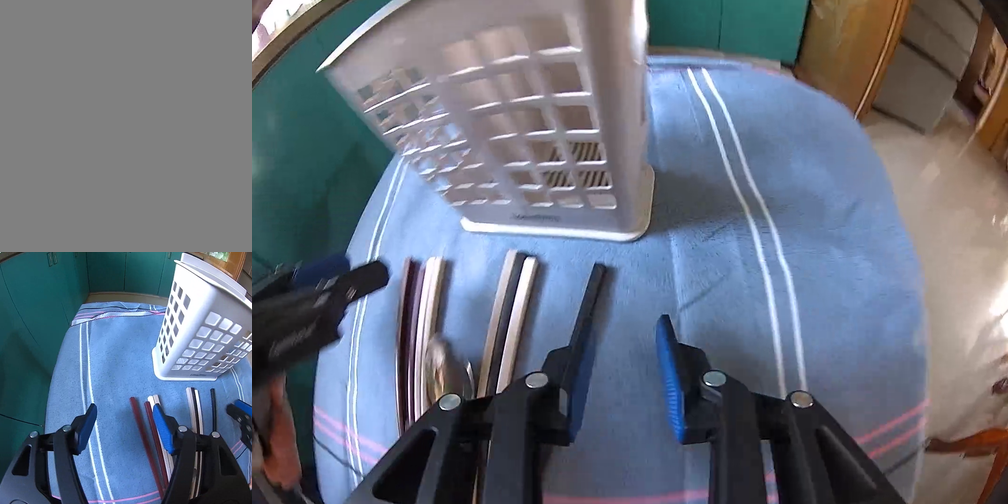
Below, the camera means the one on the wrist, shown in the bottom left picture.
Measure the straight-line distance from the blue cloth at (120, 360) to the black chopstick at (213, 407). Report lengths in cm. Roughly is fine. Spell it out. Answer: nineteen centimetres
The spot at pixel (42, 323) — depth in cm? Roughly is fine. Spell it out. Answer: forty-six centimetres
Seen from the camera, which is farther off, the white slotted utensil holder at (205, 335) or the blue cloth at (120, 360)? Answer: the blue cloth
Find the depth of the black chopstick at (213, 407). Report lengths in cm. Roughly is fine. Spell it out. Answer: seventeen centimetres
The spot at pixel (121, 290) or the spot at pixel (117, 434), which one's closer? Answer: the spot at pixel (117, 434)
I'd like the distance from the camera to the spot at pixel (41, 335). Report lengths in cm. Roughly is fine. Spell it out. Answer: forty-eight centimetres
